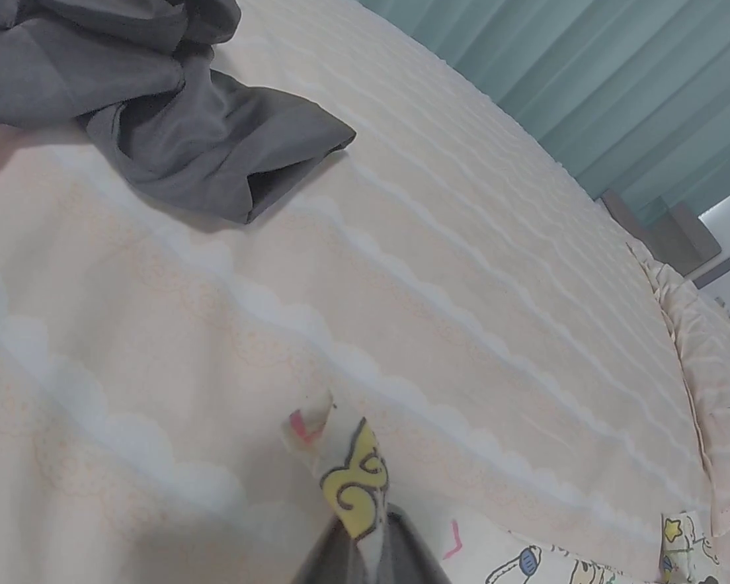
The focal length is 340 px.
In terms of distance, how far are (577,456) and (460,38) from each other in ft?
4.050

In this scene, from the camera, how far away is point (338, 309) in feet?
0.543

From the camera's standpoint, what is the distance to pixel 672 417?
0.364 metres

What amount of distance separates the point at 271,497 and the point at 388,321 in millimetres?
104

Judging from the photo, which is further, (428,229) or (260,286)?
(428,229)

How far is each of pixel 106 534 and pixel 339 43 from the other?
1.854 feet

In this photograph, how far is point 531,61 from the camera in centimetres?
95.9

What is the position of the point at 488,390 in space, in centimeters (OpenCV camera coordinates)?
(7.3, 5.7, 19.0)

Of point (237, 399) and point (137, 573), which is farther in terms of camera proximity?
point (237, 399)

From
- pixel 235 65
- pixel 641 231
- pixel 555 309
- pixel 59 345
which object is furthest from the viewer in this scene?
pixel 641 231

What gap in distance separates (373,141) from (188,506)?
0.293 m

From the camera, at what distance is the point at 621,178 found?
3.710 ft

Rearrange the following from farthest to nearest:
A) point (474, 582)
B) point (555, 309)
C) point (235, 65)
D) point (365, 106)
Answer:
point (365, 106), point (555, 309), point (235, 65), point (474, 582)

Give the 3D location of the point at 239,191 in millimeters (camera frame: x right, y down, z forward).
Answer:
(-55, -45, 145)

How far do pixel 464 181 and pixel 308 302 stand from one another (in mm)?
263

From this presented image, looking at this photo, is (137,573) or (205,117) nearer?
(137,573)

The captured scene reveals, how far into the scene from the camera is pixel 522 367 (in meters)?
0.220

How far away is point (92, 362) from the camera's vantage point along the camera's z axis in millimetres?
97

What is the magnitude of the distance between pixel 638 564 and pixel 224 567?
1.011 feet

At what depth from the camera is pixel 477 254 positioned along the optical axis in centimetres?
27.3

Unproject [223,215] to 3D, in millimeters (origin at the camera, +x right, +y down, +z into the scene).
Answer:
(-64, -35, 149)

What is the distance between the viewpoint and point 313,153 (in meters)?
0.197

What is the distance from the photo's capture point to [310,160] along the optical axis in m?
0.209
